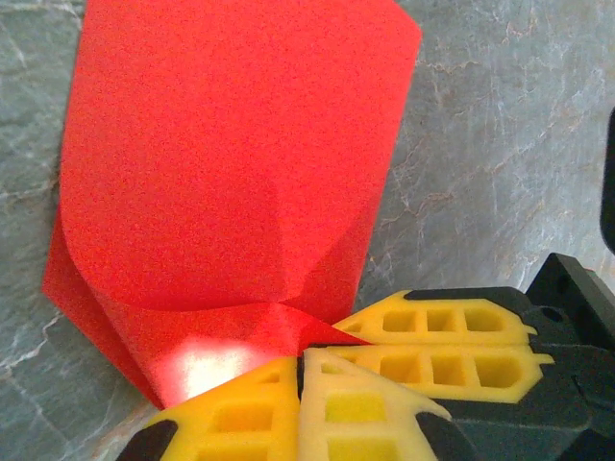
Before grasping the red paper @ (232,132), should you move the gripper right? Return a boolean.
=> False
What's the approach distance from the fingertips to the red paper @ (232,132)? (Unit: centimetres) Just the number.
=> 3
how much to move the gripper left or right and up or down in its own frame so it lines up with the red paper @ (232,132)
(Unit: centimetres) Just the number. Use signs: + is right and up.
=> (-2, 5)
